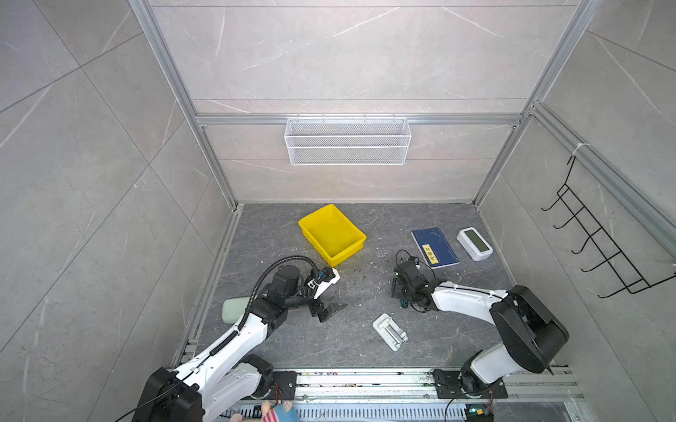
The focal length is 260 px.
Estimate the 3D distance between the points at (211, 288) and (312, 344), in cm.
45.2
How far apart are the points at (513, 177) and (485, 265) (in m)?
0.374
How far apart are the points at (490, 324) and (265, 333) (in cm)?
73.9
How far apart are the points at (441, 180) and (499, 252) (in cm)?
40.1
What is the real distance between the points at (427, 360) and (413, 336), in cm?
7.8
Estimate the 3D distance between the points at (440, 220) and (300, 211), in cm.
64.9
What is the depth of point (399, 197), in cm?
125.6
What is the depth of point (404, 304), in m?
0.889
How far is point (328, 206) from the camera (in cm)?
112.9
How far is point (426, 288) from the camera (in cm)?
68.0
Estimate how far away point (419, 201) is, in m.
1.269
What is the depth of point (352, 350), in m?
0.813
